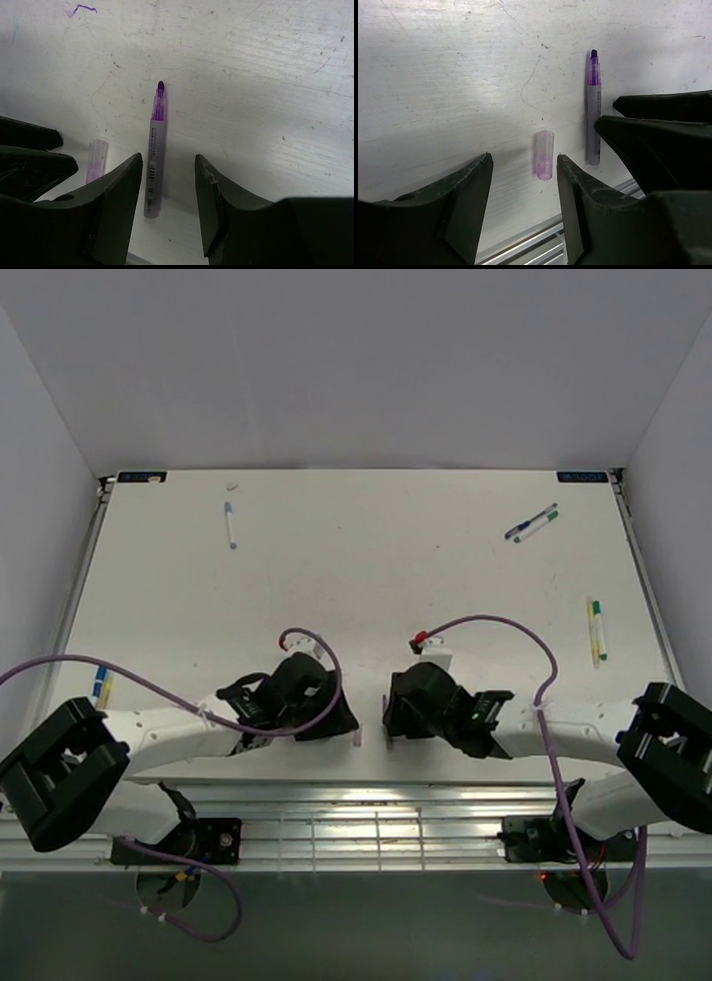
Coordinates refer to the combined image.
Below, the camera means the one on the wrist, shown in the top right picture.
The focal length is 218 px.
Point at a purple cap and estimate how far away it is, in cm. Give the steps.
Pixel: (544, 163)
Opposite edges: (543, 180), (545, 130)
Size in pixels = √((545 − 543)² + (180 − 130)²) = 50 px
True size ≈ 4.2 cm
Depth = focal length × true size / size in pixels = 218 × 4.2 / 50 = 18.3 cm
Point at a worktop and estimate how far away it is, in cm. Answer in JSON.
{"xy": [440, 83], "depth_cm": 12.0}
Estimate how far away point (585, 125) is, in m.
0.189
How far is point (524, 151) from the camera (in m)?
0.165
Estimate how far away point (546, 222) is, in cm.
21.2
